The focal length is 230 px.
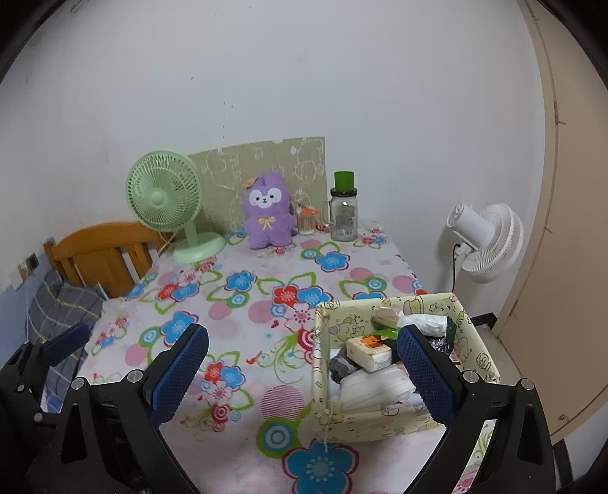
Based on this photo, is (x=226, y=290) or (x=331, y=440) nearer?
(x=331, y=440)

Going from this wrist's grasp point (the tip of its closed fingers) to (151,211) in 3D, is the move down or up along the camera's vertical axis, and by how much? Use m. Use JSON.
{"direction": "up", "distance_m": 0.159}

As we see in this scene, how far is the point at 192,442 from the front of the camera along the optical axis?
21.0 cm

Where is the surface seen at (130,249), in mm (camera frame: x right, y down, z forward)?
(-686, -45, 753)

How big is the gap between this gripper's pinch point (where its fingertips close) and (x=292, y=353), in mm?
238

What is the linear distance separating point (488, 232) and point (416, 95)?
0.498 meters

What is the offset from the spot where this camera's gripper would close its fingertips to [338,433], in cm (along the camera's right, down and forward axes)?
(3.1, 11.6, 3.6)

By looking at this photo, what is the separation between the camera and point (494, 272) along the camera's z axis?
1.770 feet

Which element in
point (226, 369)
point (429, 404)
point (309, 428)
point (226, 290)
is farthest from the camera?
point (226, 290)

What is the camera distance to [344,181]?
1.865 ft

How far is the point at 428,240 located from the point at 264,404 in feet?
2.638

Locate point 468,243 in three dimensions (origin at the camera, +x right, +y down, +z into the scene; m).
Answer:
(0.549, -0.058, 0.633)

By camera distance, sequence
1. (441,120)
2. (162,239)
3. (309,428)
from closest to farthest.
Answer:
1. (309,428)
2. (441,120)
3. (162,239)

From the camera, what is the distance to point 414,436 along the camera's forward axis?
0.199m

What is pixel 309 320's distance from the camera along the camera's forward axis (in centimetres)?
40.2

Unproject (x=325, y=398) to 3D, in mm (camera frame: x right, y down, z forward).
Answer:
(21, 128, 190)

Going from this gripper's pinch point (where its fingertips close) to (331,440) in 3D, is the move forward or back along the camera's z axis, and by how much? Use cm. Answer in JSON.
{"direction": "forward", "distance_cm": 6.3}

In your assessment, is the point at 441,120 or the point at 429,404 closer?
the point at 429,404

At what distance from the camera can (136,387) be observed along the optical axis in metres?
0.059

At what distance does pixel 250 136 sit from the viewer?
61.8 centimetres

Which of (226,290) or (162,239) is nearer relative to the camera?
(226,290)

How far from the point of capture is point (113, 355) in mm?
323

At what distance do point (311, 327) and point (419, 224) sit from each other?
61.5 cm

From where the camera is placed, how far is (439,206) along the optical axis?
2.413 ft

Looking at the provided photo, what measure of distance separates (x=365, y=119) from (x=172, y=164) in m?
0.552

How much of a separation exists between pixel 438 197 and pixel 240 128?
2.315ft

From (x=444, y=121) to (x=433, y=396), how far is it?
84.4cm
